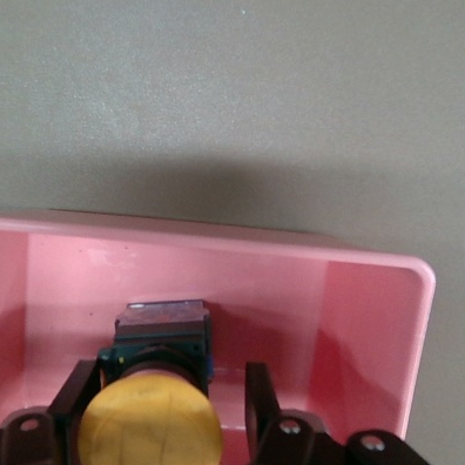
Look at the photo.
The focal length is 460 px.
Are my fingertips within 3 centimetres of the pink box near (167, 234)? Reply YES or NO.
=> NO.
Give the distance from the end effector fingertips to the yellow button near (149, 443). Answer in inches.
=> 1.7 inches away.
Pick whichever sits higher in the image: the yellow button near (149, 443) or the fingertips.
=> In the image, the fingertips appear higher than the yellow button near (149, 443).
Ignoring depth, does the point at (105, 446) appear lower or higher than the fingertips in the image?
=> In the image, the point at (105, 446) appears lower than the fingertips.
